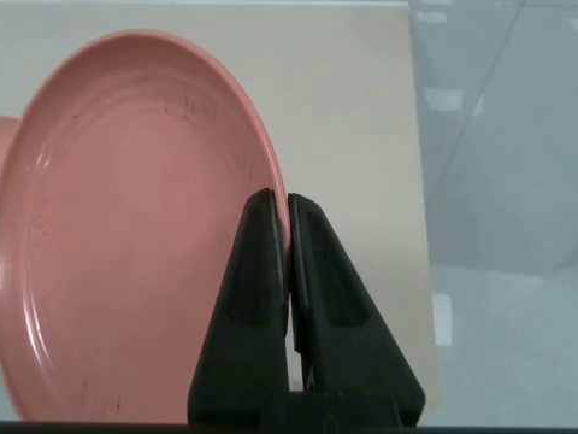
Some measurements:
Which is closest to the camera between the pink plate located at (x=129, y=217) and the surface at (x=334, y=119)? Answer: pink plate located at (x=129, y=217)
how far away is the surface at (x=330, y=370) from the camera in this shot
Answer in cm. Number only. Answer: 7.0
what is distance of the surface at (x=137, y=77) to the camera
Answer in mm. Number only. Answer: 150
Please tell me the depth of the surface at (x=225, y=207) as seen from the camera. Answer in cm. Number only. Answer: 13.8
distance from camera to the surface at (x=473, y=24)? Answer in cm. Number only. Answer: 61.2
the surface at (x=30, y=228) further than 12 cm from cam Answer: yes
